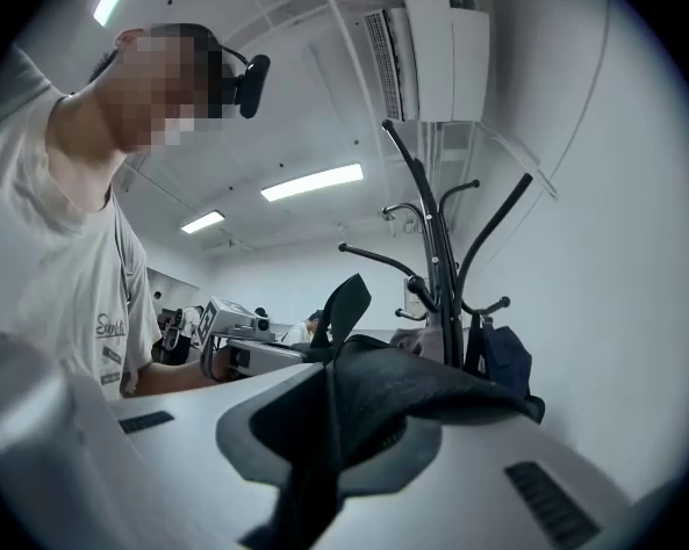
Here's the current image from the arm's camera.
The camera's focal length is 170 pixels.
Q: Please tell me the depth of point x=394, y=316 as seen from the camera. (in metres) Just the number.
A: 2.38
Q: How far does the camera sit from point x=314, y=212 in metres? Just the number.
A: 2.73
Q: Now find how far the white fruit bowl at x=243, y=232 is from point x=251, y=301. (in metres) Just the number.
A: not in frame
